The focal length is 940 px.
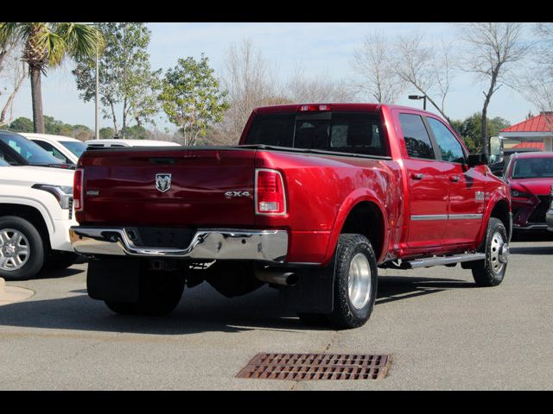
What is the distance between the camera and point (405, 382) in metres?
6.20

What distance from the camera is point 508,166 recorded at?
19672mm

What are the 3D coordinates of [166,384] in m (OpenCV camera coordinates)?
(-0.72, 1.16, 6.16)

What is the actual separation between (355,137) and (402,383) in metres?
3.87

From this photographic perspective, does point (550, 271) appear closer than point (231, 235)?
No

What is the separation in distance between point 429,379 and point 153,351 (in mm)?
2219

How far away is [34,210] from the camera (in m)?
11.8

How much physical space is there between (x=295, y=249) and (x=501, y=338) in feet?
6.10

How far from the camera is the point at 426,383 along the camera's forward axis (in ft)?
20.2

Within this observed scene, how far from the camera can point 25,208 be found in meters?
11.8

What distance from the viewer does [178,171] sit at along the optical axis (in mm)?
7777

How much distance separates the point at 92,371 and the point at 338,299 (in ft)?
7.62

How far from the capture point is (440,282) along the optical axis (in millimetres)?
11922

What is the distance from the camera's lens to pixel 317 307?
25.8 feet

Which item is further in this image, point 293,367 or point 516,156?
point 516,156

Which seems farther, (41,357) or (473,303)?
(473,303)

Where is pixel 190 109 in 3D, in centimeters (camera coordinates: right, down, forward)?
(-408, -466, 4481)

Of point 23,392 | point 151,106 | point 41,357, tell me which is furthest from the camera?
point 151,106

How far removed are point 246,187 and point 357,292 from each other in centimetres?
165

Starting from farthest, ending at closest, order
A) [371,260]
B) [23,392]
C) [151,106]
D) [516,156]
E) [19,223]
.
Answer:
[151,106] > [516,156] > [19,223] > [371,260] > [23,392]

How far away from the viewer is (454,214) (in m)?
10.3

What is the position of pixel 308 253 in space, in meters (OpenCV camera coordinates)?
(0.26, 0.38, 7.68)

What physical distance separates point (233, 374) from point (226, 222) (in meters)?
1.49
